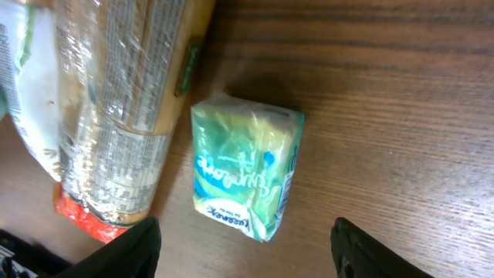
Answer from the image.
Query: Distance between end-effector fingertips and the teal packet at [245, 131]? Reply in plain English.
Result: I'd put it at 45 mm.
